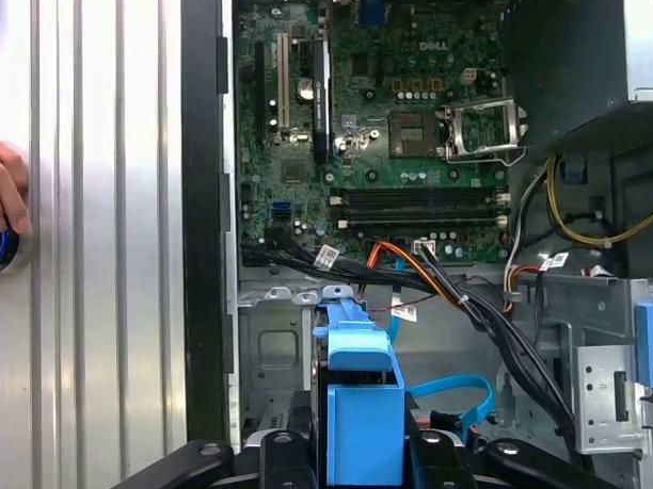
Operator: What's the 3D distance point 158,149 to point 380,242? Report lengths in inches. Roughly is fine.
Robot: about 9 in
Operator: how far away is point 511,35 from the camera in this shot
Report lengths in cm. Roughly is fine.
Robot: about 39 cm
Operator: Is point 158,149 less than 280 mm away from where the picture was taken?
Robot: no
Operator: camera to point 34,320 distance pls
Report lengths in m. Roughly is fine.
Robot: about 0.39 m
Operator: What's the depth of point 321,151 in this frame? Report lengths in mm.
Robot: about 321 mm
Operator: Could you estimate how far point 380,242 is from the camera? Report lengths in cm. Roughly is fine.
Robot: about 35 cm
